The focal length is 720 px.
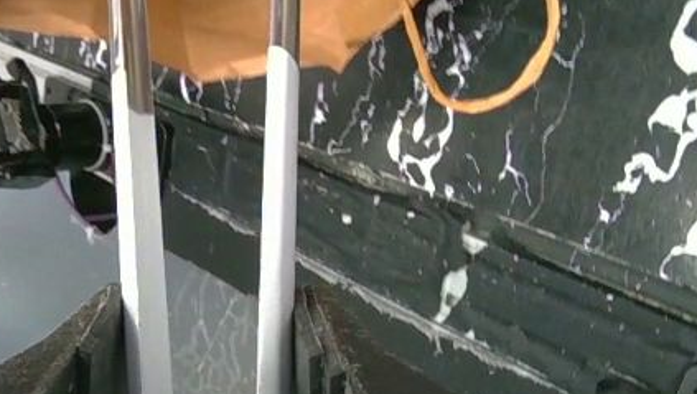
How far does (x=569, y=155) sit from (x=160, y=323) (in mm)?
312

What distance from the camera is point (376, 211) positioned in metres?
0.480

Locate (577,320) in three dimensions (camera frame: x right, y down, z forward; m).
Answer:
(0.122, 0.067, 0.406)

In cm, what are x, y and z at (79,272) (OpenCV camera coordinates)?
(-28.0, 7.9, 71.3)

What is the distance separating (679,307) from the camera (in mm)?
376

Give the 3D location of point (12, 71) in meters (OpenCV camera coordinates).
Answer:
(-0.300, -0.112, 0.607)

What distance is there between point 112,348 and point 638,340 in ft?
1.106

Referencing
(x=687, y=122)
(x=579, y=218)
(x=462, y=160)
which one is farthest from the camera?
(x=462, y=160)

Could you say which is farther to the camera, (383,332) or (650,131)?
(383,332)

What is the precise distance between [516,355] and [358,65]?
20.4 centimetres

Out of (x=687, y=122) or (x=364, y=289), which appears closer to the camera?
(x=687, y=122)

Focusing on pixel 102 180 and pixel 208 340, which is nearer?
pixel 208 340

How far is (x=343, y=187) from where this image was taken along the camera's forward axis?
49.4 centimetres

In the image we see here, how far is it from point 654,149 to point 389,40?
166 millimetres

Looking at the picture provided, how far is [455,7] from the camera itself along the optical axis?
42.5cm

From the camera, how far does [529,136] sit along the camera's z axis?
0.408 meters

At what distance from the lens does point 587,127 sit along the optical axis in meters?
0.389

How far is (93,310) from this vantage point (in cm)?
11.8

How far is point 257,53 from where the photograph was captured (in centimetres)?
36.6

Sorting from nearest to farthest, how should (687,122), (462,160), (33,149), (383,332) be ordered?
(687,122)
(462,160)
(383,332)
(33,149)

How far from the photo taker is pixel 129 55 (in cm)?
13.5

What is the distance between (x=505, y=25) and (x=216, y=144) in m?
0.251

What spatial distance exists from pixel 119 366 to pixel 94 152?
1.774 ft
